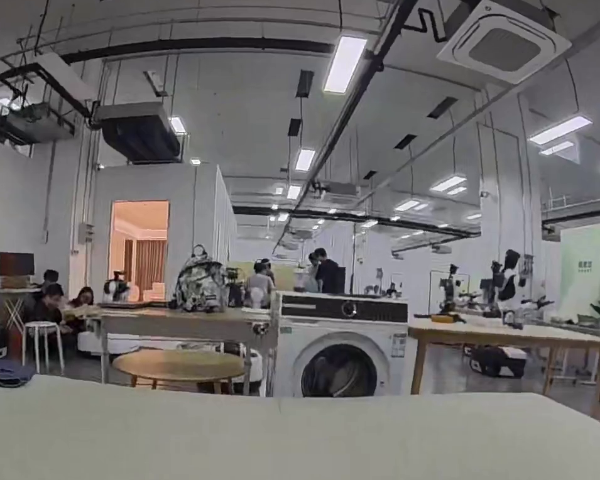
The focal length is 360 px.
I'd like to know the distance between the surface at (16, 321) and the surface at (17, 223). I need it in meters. About 2.310 m apart.
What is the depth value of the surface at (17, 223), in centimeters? Depth: 460.9 cm.
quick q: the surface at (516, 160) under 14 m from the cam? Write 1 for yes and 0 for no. 1
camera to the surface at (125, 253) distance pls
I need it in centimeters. Close to 636.2 cm.
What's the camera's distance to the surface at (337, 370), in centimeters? 149.4 cm from the camera.
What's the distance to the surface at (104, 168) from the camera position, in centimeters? Somewhere near 617.2 cm.
